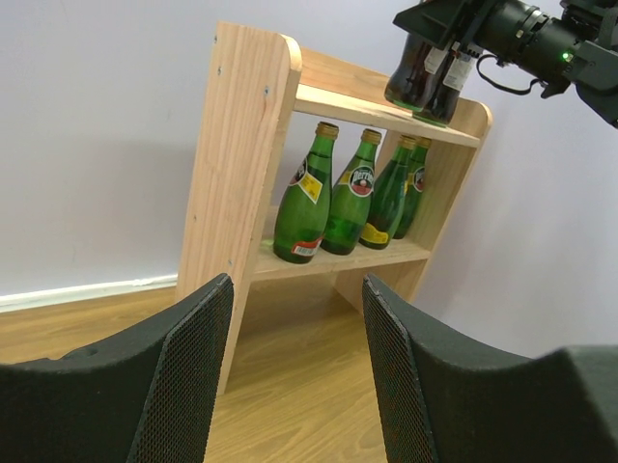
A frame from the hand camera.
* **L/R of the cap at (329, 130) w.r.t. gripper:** Right.
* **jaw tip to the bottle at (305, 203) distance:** 34 cm.
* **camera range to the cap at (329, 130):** 46 cm.
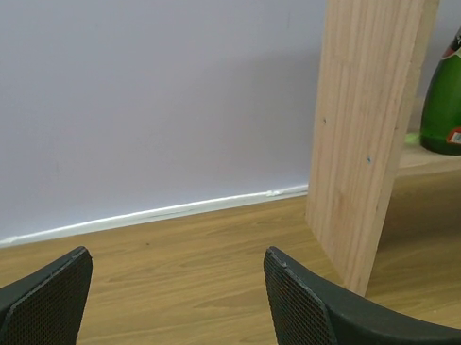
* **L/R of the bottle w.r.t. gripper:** Right.
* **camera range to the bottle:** 39 cm.
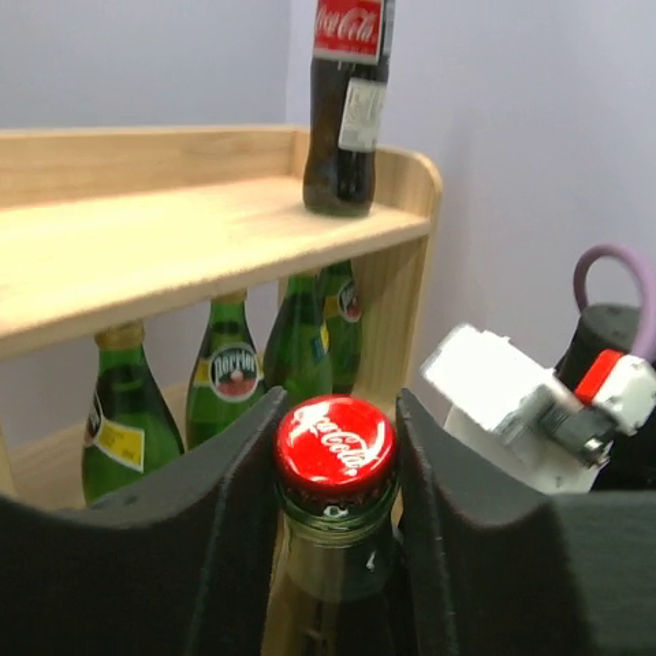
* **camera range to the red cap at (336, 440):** 12 cm.
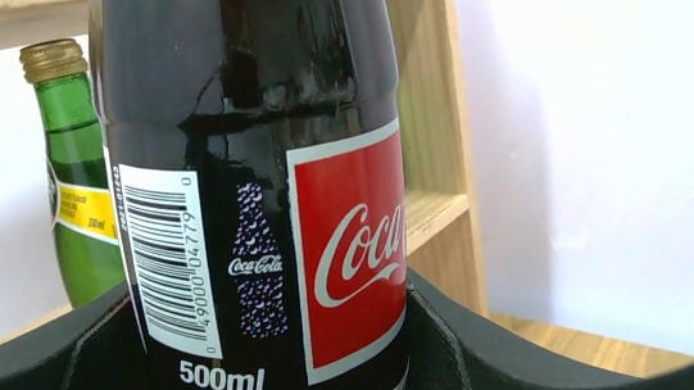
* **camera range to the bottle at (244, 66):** 8 cm.
